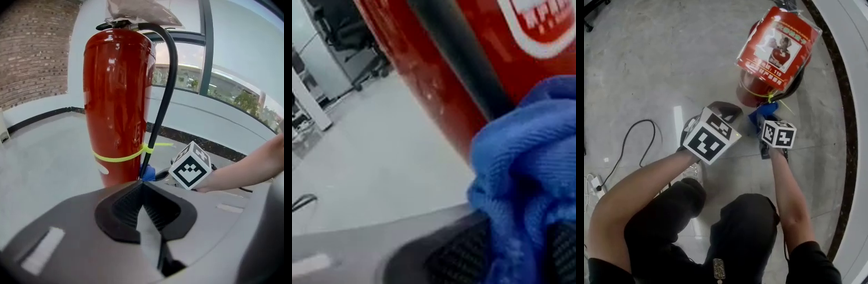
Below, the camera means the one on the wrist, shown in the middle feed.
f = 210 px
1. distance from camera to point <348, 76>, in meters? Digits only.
2.227
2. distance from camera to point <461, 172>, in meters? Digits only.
0.248
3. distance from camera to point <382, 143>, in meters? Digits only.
0.480
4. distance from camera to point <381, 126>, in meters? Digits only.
0.590
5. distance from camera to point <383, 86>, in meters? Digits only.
1.179
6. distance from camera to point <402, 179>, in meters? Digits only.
0.320
